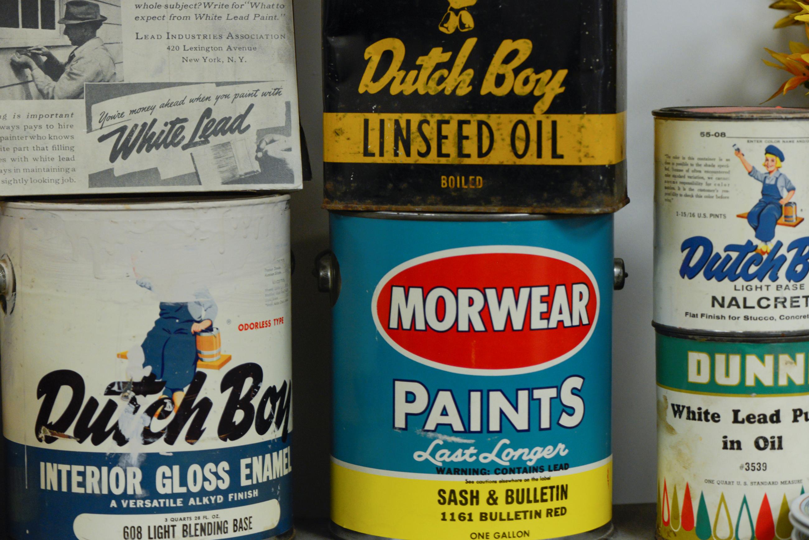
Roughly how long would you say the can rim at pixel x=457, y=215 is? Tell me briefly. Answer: Probably 15.9 centimetres.
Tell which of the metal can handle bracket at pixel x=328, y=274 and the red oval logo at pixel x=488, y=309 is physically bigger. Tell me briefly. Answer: In real life, the red oval logo.
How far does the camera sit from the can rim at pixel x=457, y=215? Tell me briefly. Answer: About 89.7 centimetres.
